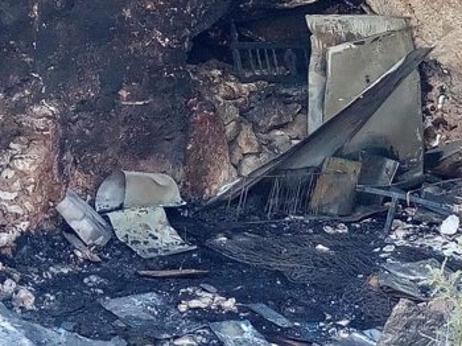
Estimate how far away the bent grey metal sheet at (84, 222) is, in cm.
568.8
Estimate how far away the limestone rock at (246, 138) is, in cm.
664.5
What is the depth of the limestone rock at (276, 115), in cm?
670.3
